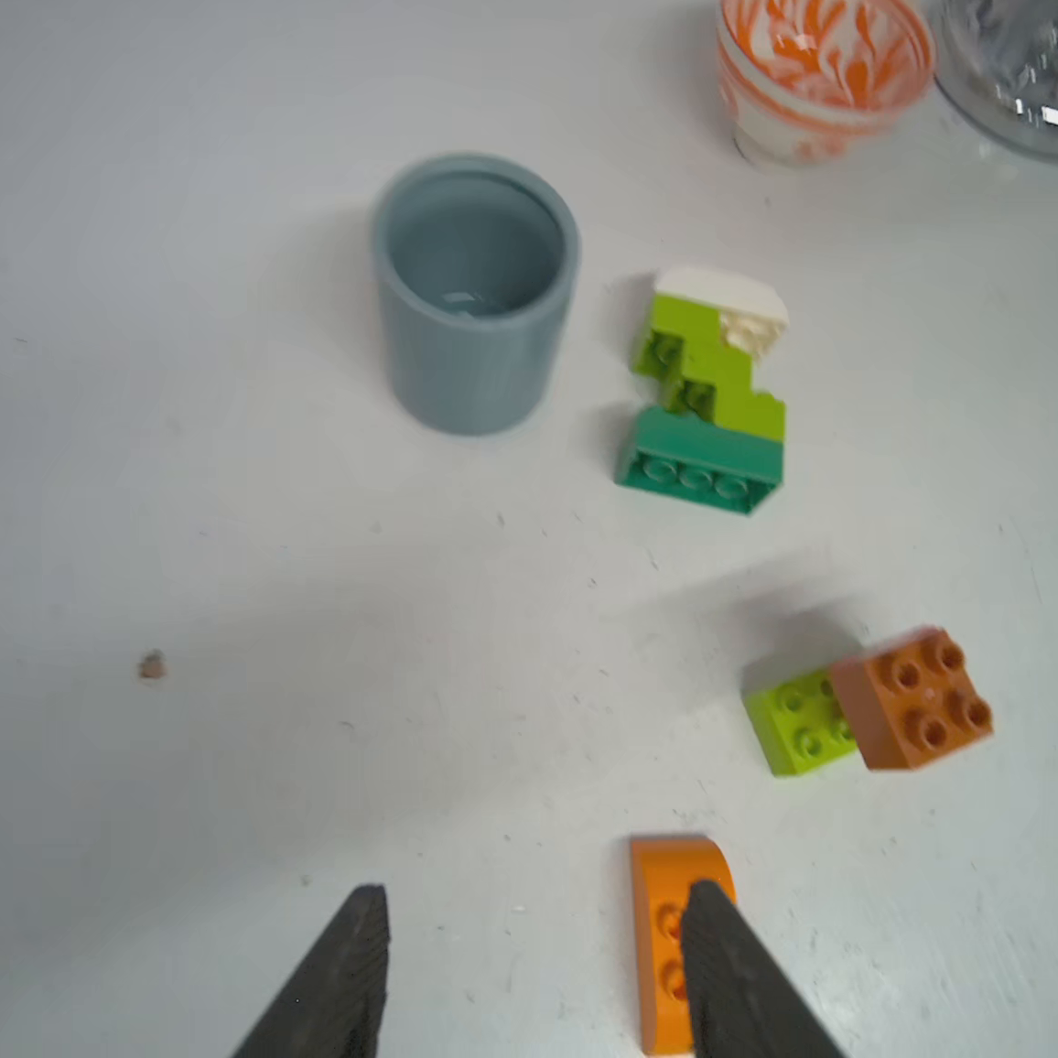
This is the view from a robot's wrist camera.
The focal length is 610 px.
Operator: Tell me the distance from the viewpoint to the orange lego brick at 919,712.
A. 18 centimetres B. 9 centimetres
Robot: A
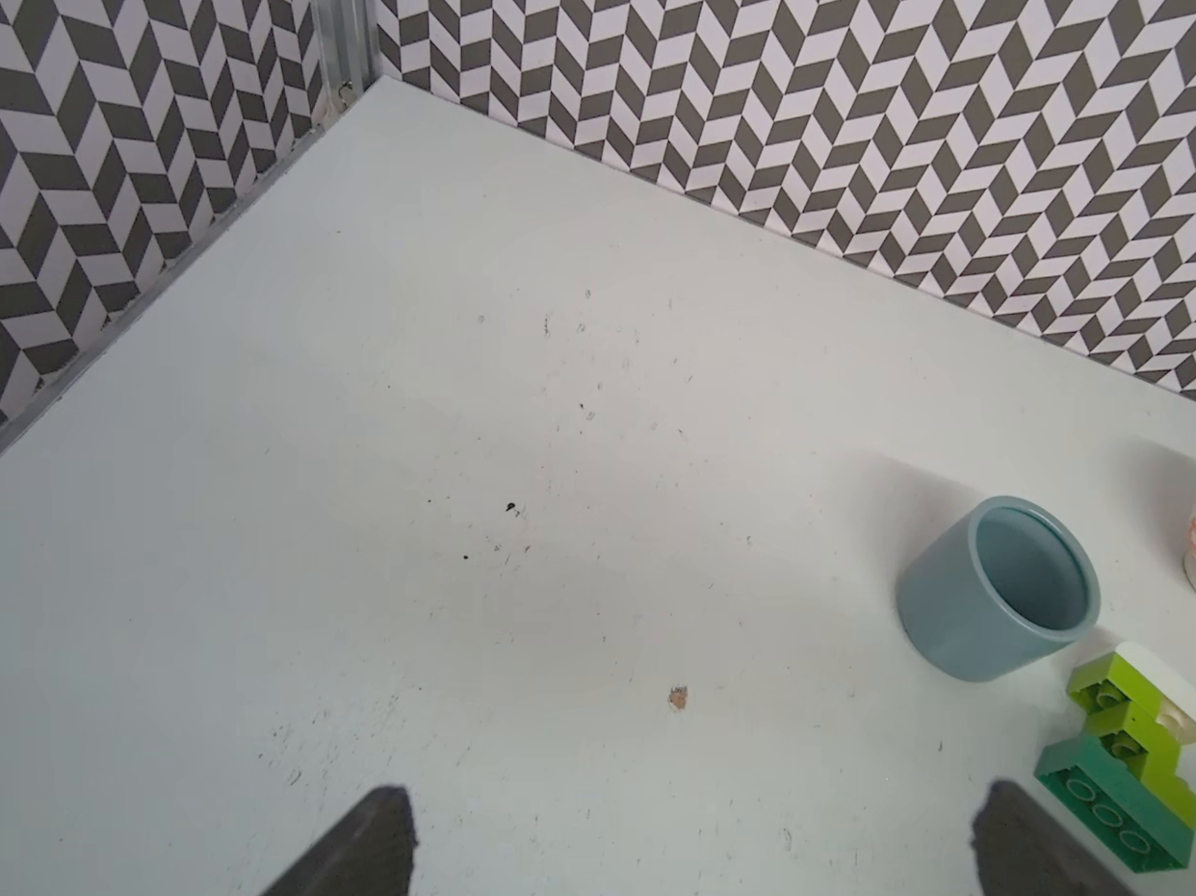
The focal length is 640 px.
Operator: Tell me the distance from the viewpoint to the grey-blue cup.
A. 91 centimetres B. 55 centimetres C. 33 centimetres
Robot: C
